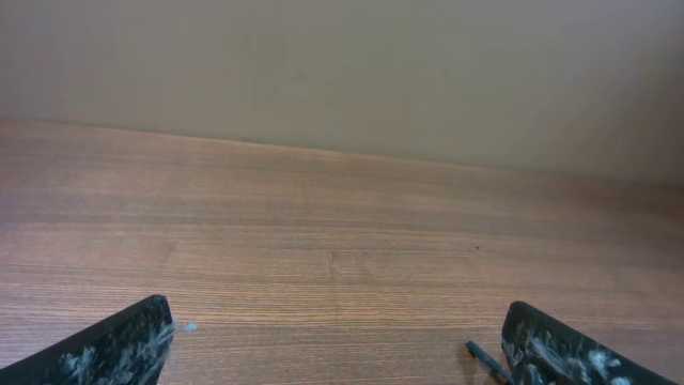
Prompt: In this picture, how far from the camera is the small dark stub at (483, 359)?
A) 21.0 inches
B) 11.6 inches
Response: B)

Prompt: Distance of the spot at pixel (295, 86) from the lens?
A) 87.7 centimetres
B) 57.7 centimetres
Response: B)

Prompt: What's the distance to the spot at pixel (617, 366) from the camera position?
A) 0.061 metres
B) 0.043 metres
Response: A)

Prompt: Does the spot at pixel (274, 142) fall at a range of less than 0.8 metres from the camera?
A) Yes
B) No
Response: A)

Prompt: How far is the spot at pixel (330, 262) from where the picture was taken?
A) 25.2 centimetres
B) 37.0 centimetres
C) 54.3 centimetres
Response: B)

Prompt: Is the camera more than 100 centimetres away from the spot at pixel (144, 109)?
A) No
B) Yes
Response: A)

